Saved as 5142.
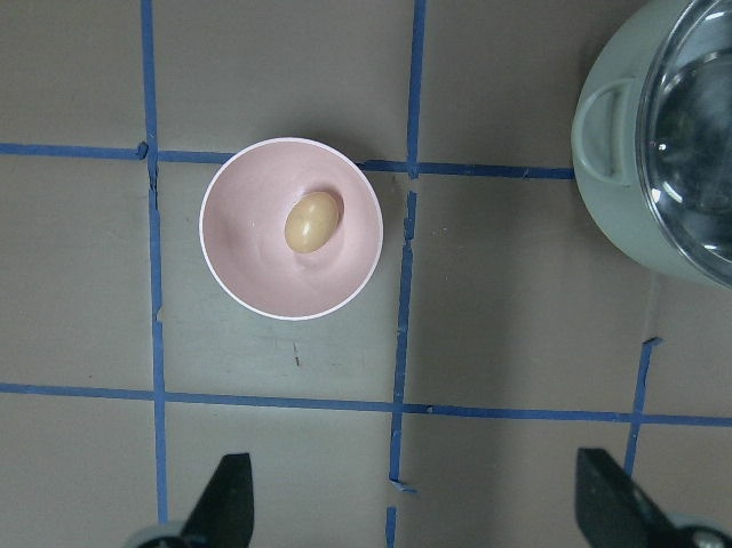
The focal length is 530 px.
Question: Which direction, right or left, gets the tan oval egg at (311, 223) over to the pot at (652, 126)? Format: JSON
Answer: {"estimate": "right"}

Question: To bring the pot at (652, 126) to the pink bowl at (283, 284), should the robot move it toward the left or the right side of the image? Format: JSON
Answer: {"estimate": "left"}

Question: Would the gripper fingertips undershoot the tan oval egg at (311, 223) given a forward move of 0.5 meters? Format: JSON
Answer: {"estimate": false}

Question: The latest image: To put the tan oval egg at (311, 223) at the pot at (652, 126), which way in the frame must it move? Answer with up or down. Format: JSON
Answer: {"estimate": "up"}

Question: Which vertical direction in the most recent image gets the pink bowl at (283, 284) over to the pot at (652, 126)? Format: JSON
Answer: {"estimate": "up"}

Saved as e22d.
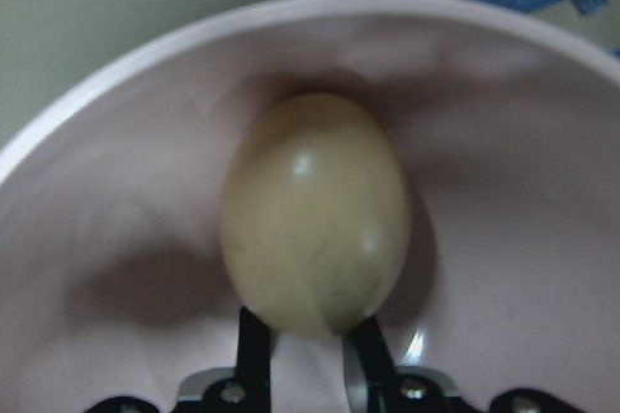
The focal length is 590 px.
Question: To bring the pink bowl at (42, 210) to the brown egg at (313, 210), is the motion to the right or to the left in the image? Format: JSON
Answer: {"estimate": "right"}

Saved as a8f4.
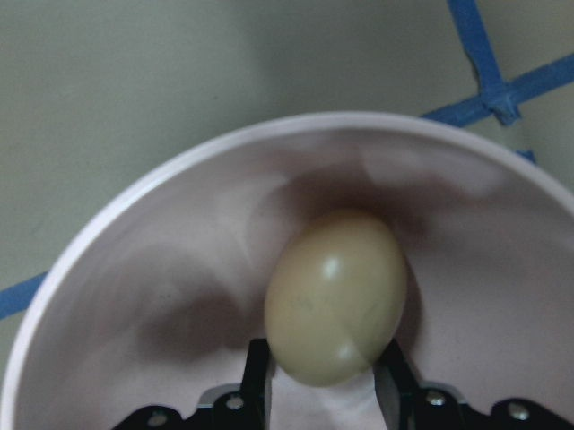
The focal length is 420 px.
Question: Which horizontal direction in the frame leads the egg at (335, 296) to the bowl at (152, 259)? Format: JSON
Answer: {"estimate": "left"}

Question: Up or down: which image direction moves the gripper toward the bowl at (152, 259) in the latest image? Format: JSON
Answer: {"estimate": "up"}

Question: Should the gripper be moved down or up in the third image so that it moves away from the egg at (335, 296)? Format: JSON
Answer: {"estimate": "down"}

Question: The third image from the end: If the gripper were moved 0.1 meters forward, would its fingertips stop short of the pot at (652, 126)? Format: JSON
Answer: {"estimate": true}

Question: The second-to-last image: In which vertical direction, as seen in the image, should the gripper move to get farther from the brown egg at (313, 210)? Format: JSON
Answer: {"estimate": "down"}

